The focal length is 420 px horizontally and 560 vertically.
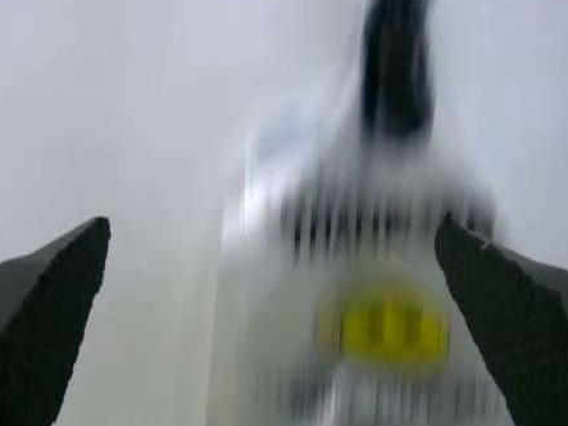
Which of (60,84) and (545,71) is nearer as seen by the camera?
(60,84)

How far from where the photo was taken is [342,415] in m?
0.428

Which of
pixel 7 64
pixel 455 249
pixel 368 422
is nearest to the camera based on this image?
pixel 455 249

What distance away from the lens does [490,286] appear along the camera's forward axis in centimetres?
10.6

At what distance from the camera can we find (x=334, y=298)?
16.58 inches

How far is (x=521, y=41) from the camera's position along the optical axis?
0.466m

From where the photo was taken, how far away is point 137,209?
39.2cm

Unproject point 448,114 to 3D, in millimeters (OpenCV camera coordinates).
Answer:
(171, -77, 459)

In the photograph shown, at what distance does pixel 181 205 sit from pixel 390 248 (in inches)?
8.31

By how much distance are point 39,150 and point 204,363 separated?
23.0 cm

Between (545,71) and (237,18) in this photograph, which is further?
(545,71)

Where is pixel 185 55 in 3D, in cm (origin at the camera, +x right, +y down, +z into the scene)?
(-9.3, -11.1, 38.2)

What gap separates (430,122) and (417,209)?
64mm

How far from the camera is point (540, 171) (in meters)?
0.498

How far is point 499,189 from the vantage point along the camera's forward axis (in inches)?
19.22

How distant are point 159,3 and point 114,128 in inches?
3.78

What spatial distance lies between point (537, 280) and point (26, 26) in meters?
0.400

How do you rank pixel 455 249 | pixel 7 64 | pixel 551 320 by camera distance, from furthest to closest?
pixel 7 64 → pixel 455 249 → pixel 551 320

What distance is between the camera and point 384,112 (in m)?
0.403

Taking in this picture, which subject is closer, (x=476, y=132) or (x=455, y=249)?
(x=455, y=249)

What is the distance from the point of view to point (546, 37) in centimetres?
47.2

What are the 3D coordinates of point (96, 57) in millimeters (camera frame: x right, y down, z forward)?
(-171, -107, 362)

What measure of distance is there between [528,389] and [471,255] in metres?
0.029
